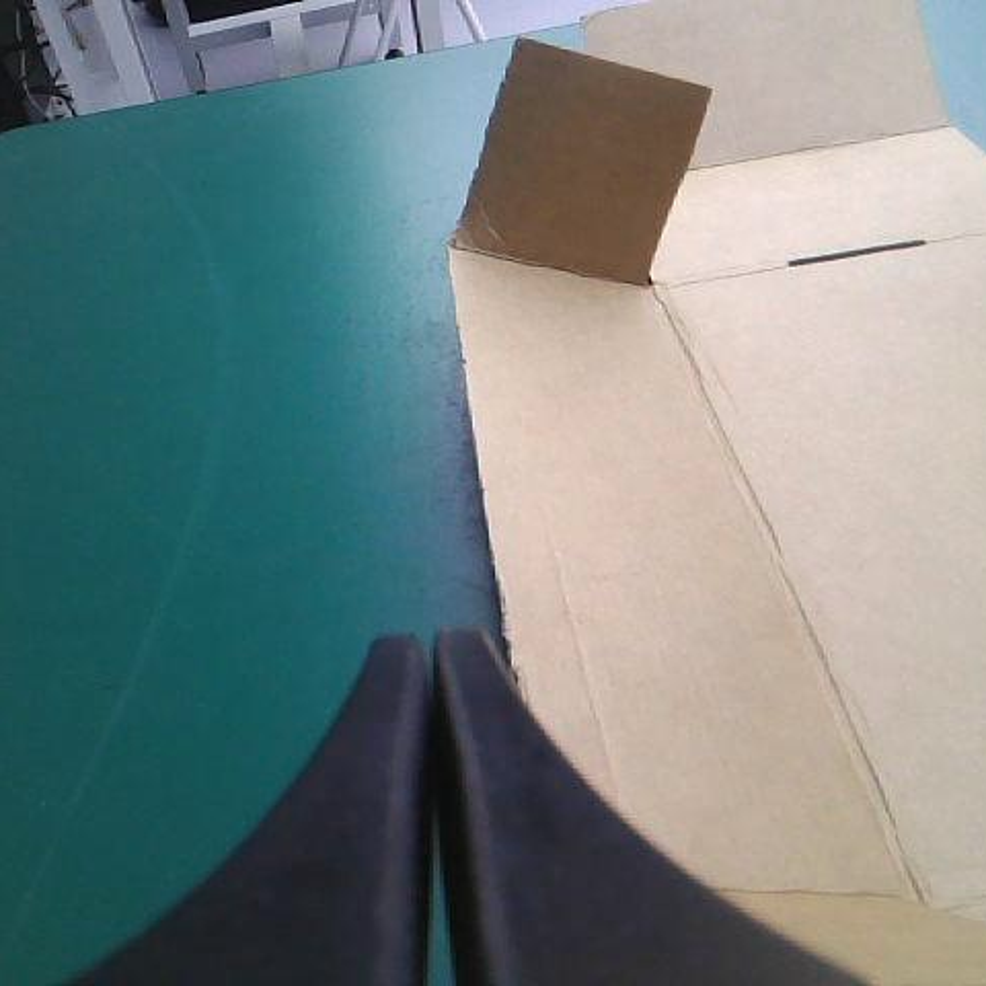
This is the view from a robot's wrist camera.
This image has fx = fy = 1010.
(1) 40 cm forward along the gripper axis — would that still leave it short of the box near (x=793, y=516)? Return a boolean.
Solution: false
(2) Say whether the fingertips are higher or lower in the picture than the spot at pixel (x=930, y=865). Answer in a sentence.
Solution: In the picture, the fingertips appear higher than the spot at pixel (x=930, y=865).
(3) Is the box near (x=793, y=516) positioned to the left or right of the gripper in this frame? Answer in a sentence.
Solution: Horizontally, the box near (x=793, y=516) is offset from the gripper to the right.
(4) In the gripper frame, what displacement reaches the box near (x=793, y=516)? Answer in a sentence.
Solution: Using the gripper's own axes, the move from the fingertips to the box near (x=793, y=516) is 13.0 cm to the right, 7.6 cm down and 21.6 cm forward.
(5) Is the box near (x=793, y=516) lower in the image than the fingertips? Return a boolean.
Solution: False.
